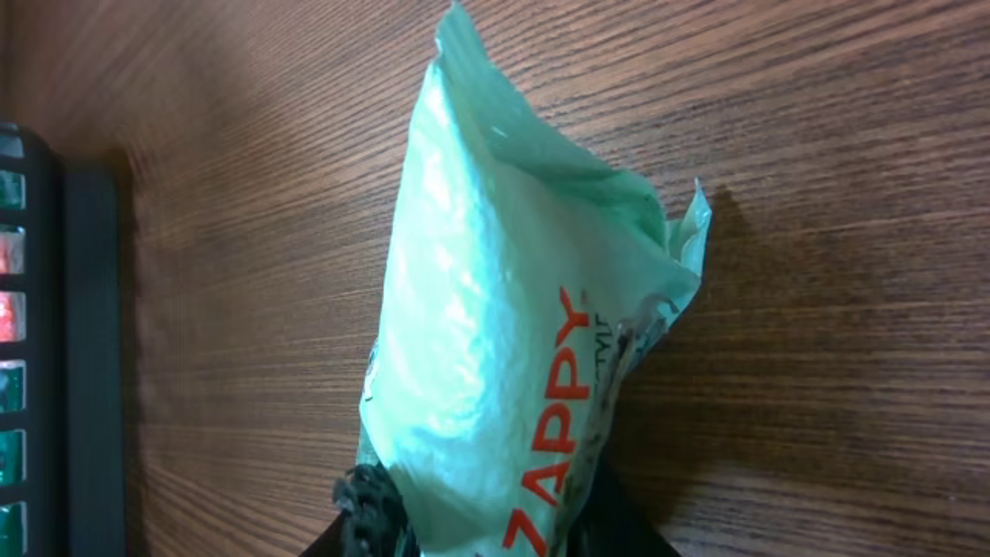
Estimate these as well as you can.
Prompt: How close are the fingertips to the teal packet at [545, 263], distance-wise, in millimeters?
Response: 45 millimeters, roughly.

